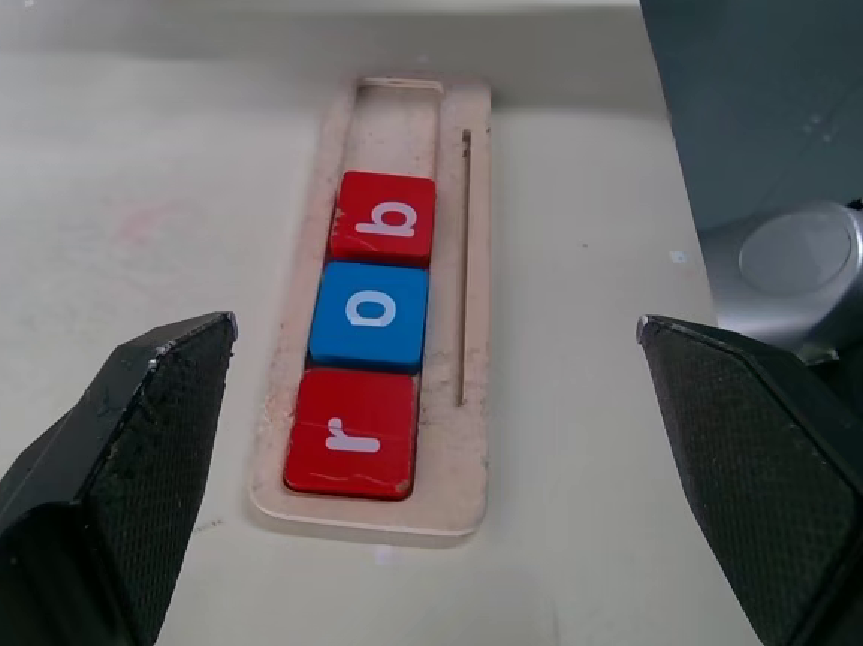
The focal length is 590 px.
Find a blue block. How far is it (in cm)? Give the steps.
Position in the image: (373, 305)
Endpoints: (314, 311), (423, 321)
Apparent size = sqrt((423 - 314)^2 + (321 - 311)^2) = 109 px
Actual size: about 3.1 cm
Distance = focal length * actual size / apparent size = 590 * 3.1 / 109 = 16.8 cm
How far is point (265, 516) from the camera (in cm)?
14.6
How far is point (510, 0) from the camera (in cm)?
26.4
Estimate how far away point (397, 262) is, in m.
0.179
